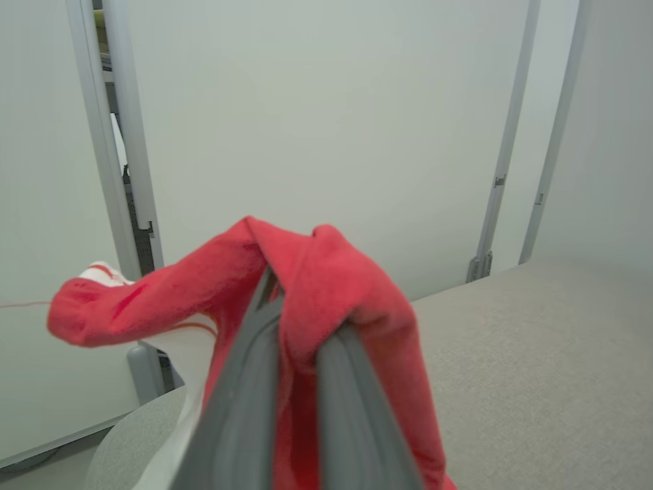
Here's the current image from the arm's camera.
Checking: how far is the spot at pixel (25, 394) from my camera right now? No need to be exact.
Approximately 56 centimetres.
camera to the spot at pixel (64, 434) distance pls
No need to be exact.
Approximately 63 centimetres.
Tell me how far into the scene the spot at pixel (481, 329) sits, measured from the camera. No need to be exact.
Approximately 55 centimetres.
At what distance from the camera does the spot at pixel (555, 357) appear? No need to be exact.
Approximately 49 centimetres.
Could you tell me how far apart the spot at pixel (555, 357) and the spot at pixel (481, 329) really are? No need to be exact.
Approximately 10 centimetres.
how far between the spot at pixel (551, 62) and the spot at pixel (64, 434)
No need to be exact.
Approximately 146 centimetres.
